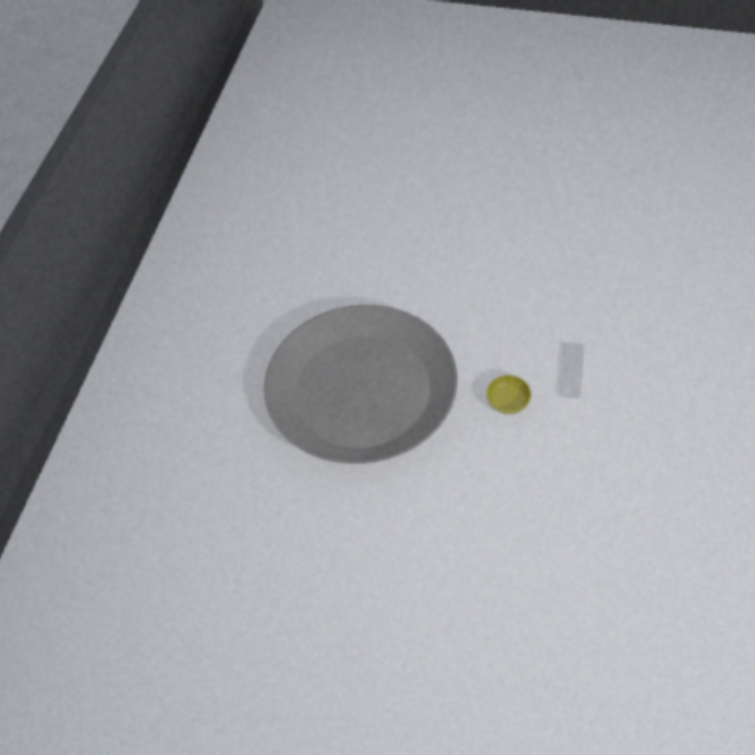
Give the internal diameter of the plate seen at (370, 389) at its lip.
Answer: Approximately 21 cm.
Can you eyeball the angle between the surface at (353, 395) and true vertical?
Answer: Approximately 90 deg.
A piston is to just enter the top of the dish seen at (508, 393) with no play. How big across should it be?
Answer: Approximately 5 cm.
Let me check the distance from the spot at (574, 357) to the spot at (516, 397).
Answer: Approximately 9 cm.
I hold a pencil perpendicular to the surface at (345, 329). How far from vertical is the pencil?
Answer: Approximately 33 deg.
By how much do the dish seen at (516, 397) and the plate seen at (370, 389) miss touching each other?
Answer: Approximately 3 cm.
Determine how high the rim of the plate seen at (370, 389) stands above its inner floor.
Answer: Approximately 2 cm.
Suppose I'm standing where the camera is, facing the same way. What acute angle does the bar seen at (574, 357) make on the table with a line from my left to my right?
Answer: Approximately 80 deg.
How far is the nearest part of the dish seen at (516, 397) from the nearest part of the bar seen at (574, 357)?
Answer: Approximately 3 cm.
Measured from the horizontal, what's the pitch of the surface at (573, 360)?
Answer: Approximately 0 deg.
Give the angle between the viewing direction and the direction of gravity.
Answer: Approximately 35 deg.
